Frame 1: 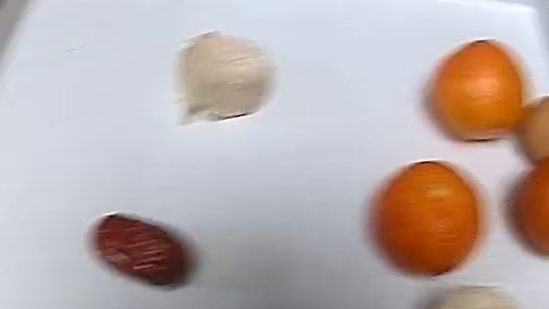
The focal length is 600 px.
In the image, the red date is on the left.
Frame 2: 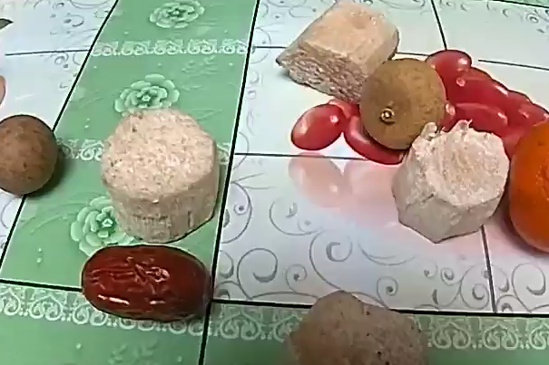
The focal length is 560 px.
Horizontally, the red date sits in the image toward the left.
